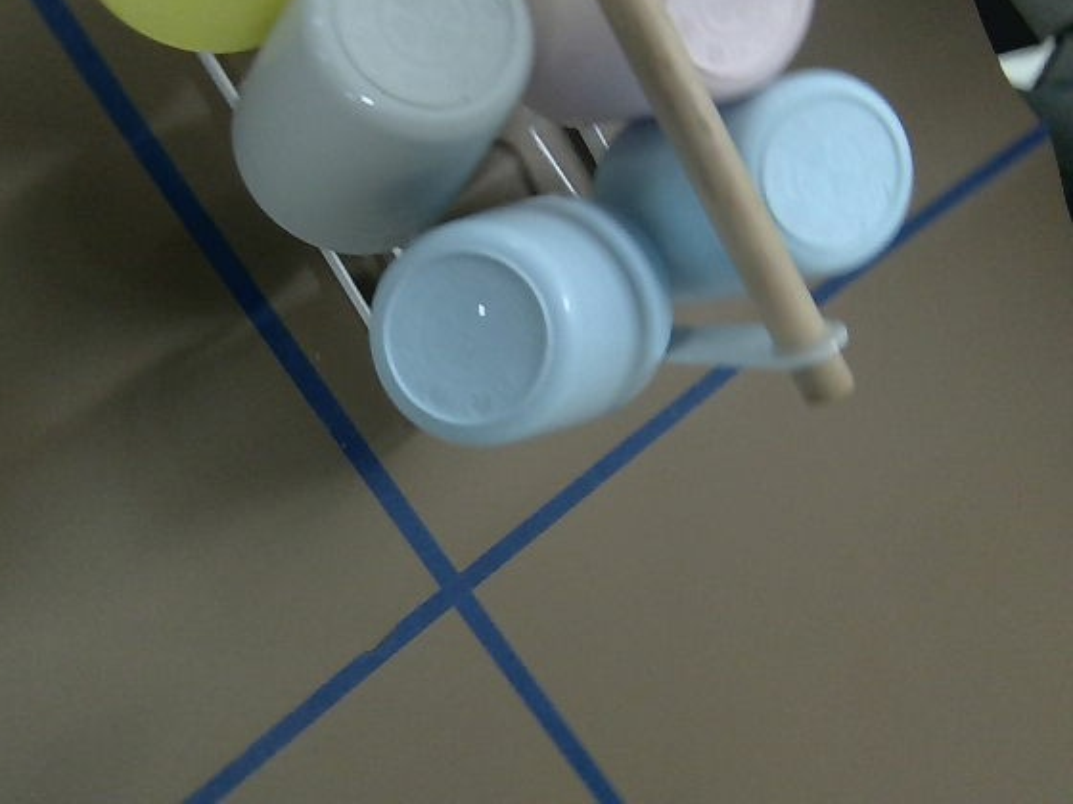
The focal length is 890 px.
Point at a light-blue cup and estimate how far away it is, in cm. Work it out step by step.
Pixel: (522, 320)
Opposite edges: (488, 213), (551, 432)
Apparent size = √((551 − 488)² + (432 − 213)²) = 228 px
Real size ≈ 5.7 cm
Distance = focal length × real size / apparent size = 890 × 5.7 / 228 = 22.2 cm
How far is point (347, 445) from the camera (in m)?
0.364
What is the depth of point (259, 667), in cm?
35.5
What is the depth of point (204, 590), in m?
0.347
